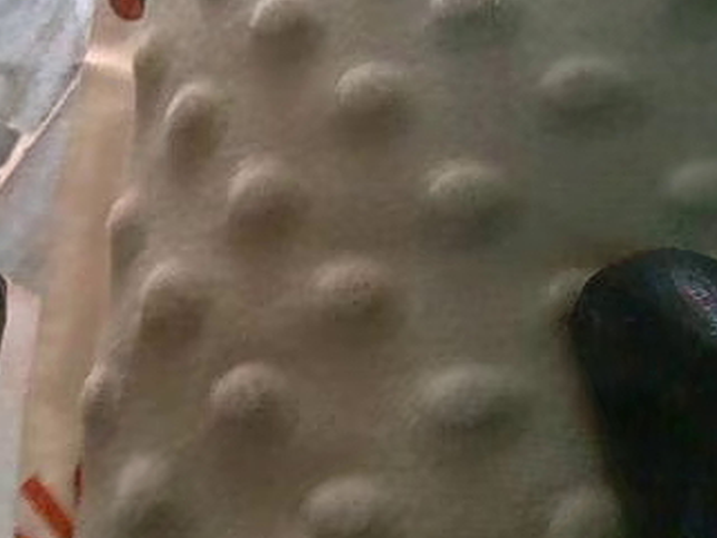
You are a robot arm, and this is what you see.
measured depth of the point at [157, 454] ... 10.1 centimeters
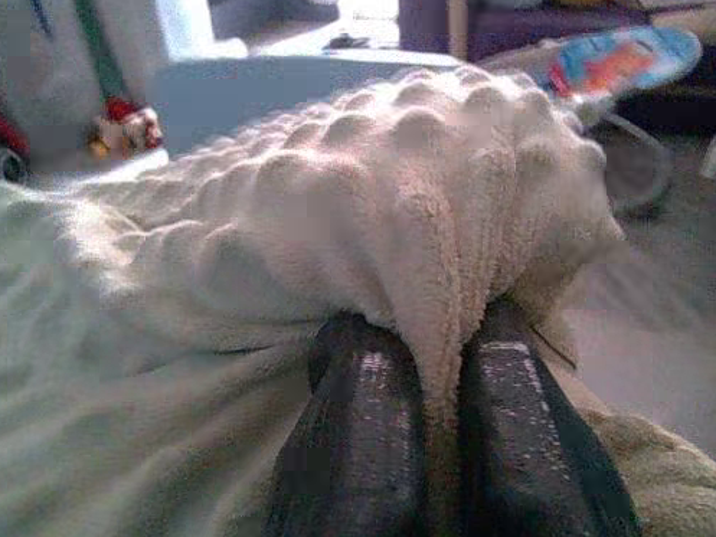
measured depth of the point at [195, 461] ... 9.5 centimeters
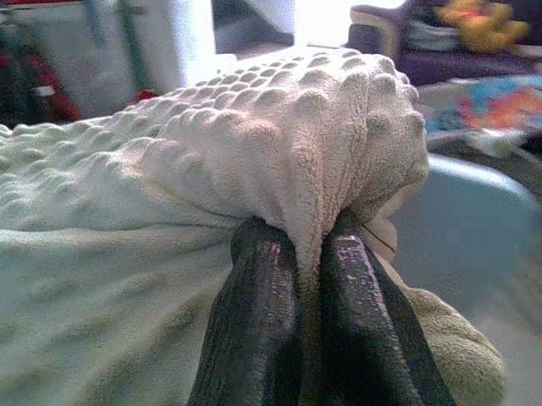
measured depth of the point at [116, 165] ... 12.4 centimeters
